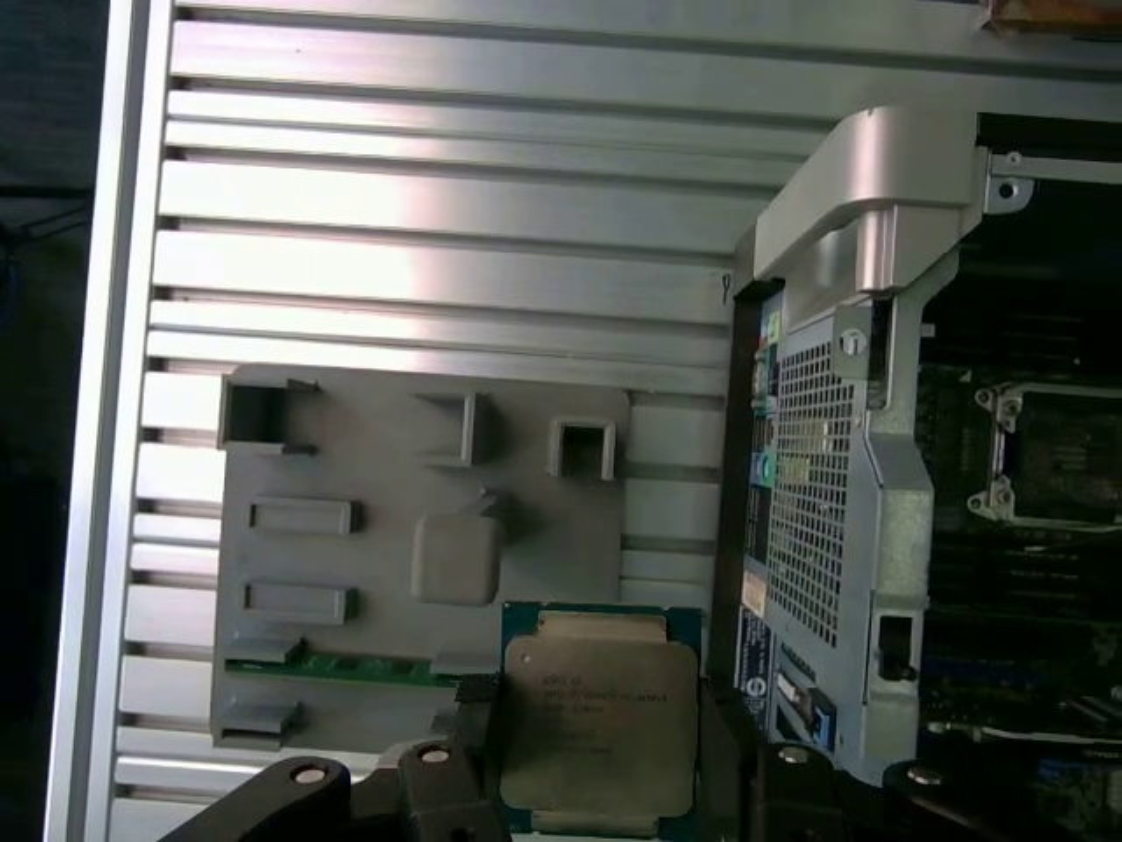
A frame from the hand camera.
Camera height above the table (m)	0.39
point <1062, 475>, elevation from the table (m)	0.02
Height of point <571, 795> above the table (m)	0.23
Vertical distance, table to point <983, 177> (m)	0.17
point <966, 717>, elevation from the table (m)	0.08
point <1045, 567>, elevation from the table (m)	0.02
